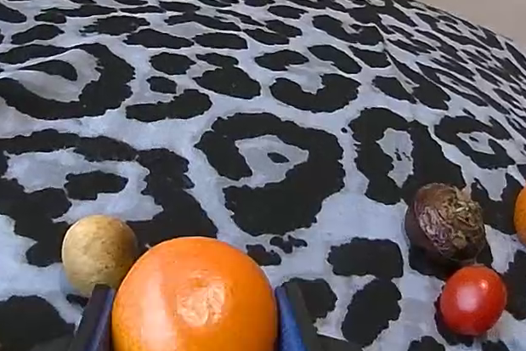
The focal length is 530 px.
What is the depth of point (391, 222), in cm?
22.4
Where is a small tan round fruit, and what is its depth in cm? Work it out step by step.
Pixel: (99, 254)
Edge pixels: (62, 263), (137, 241)
Apparent size = sqrt((137 - 62)^2 + (263 - 241)^2) = 78 px
Real size ≈ 2.5 cm
Distance from the camera = focal length * real size / apparent size = 530 * 2.5 / 78 = 17.0 cm
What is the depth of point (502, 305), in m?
0.175
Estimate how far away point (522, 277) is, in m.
0.212
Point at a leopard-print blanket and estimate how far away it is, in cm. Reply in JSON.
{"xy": [116, 80], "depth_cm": 25.9}
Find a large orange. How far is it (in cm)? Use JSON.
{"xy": [193, 328], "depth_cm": 9.9}
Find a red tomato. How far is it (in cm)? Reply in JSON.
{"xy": [473, 301], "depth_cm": 17.3}
